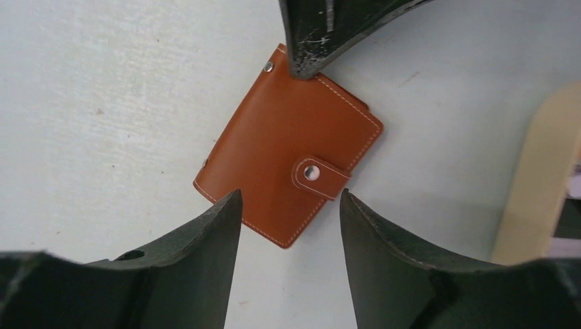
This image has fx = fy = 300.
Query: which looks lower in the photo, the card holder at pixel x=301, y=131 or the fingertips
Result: the fingertips
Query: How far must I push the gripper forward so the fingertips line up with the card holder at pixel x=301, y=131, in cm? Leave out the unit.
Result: 4.9
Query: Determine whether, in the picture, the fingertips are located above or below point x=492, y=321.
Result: above
